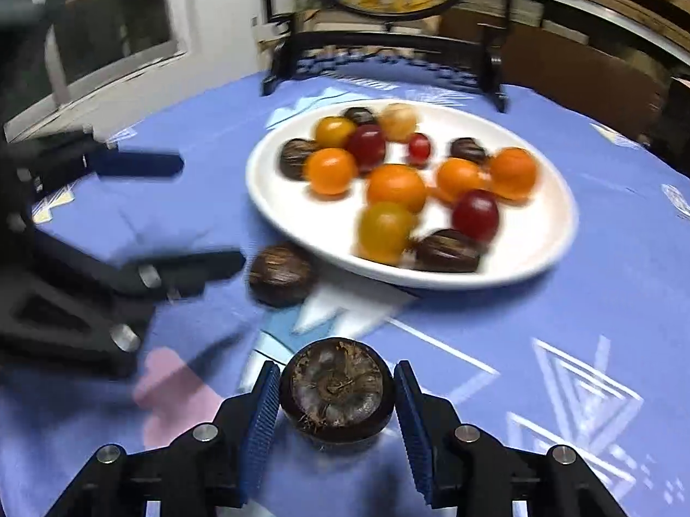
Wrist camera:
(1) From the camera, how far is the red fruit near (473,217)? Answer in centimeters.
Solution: approximately 18.9 centimetres
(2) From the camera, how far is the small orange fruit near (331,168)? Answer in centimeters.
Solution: approximately 23.0 centimetres
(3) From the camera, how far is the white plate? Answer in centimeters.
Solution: approximately 21.2 centimetres
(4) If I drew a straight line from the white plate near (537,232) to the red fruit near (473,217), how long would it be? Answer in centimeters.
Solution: approximately 6.7 centimetres
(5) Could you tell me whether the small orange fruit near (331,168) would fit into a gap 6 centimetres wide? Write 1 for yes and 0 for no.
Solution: 1
